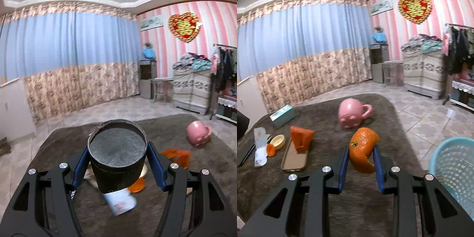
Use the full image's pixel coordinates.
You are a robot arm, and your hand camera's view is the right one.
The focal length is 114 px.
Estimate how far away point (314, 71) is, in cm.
226.1
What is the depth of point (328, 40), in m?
2.088
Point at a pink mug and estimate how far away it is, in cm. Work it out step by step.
Position in the image: (352, 112)
Edges: (347, 128), (358, 100)
Size in pixels = √((358 − 347)² + (128 − 100)²) = 30 px
Actual size ≈ 9.2 cm
Distance from the camera = focal length × actual size / size in pixels = 114 × 9.2 / 30 = 35.0 cm
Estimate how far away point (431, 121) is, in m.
1.142
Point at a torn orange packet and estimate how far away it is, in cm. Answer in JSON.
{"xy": [301, 135], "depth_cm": 26.7}
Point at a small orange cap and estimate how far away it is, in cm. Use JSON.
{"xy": [271, 149], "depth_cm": 26.6}
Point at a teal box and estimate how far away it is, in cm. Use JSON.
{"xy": [283, 115], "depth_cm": 40.8}
